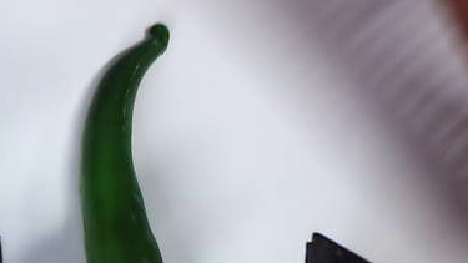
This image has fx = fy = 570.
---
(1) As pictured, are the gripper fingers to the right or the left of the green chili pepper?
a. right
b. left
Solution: a
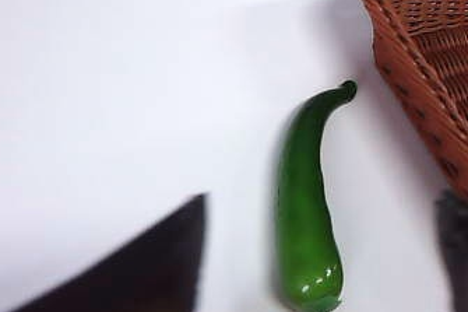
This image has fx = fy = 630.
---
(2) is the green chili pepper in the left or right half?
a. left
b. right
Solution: b
